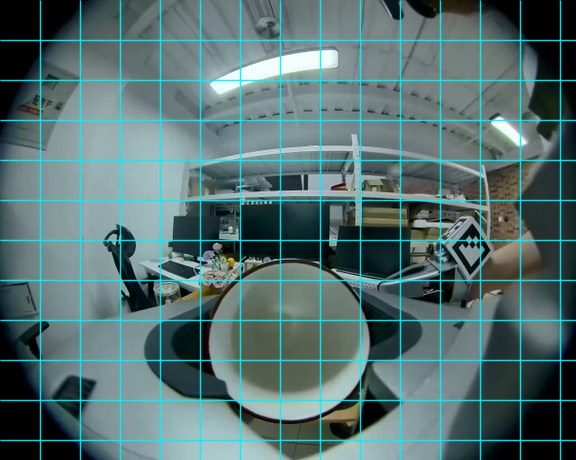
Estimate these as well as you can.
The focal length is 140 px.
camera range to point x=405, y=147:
153.5cm
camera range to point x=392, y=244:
53.0cm
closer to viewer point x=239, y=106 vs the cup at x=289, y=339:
the cup at x=289, y=339
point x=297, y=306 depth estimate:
8.2cm
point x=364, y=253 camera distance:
60.8cm
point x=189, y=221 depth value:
107.4cm
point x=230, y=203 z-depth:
176.7cm
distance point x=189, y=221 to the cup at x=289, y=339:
135.9cm
